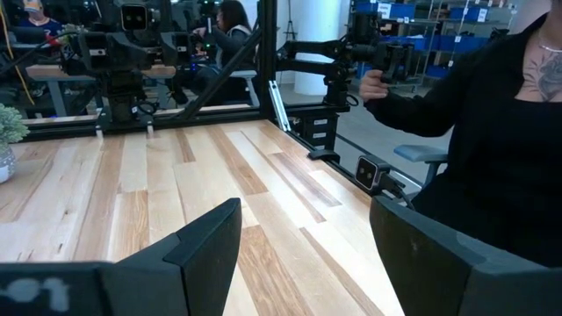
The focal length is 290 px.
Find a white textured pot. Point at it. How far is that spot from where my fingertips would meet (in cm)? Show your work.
Where the fingertips would meet: pixel (309, 210), depth ≈ 11.0 cm
White textured pot: pixel (6, 154), depth ≈ 43.3 cm
Ahead = object depth - fingertip depth = 43.3 - 11.0 = 32.3 cm
Right of the fingertips ≈ -43.6 cm
Down from the fingertips ≈ -3.0 cm
Straight-line distance = sqrt(ahead^2 + right^2 + down^2) = sqrt(32.3^2 + (-43.6)^2 + (-3.0)^2) = 54.3 cm
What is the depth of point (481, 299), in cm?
5.3
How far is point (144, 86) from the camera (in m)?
0.672
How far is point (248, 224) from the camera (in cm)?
38.1
